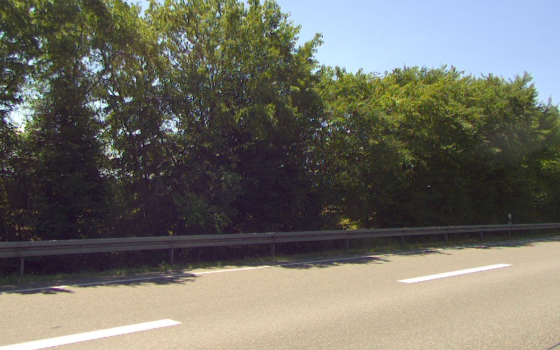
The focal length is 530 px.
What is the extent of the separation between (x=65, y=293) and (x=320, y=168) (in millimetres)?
12757

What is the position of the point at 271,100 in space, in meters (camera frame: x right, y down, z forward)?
(-0.33, -2.34, 17.72)

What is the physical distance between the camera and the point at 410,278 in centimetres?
1203

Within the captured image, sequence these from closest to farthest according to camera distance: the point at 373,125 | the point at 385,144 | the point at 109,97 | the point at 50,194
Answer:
the point at 50,194 < the point at 109,97 < the point at 385,144 < the point at 373,125

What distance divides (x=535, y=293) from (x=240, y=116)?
9501 mm

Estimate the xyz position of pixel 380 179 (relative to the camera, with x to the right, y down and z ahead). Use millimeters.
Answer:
(4023, 214, 22675)

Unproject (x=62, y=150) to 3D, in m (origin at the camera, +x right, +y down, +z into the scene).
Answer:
(-5.61, -0.64, 13.03)

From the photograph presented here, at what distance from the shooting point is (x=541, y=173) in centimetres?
4208

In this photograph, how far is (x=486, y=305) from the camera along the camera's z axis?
8.64 m

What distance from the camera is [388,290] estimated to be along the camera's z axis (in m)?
9.88

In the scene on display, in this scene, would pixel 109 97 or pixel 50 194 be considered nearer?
pixel 50 194

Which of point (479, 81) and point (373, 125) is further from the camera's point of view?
point (479, 81)

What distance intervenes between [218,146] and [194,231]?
112 inches

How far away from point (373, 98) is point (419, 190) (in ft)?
19.6

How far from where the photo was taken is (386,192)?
2474cm

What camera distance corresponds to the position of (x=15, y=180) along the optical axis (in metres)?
11.9

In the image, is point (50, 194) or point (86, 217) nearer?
point (86, 217)

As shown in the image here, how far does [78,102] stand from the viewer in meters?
12.6

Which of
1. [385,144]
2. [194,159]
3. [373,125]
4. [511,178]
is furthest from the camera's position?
[511,178]

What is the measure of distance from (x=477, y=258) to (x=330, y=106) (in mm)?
7238

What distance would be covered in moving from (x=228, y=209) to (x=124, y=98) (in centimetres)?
467

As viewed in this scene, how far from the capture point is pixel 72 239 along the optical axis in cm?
1100

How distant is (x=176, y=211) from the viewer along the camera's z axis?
56.1ft
